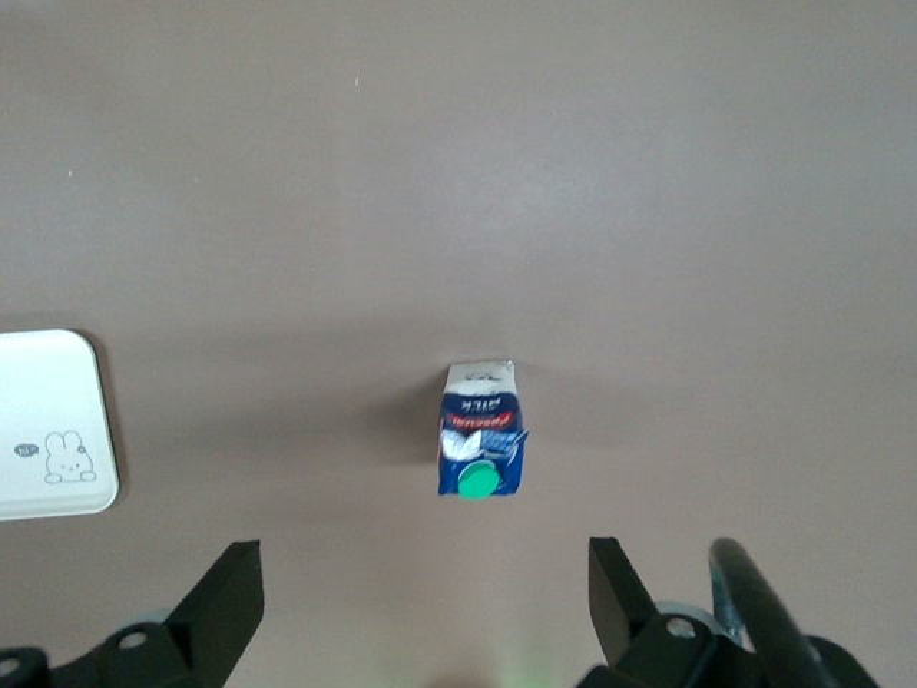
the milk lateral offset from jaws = Right 3.0 cm.
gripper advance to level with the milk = 27.9 cm.
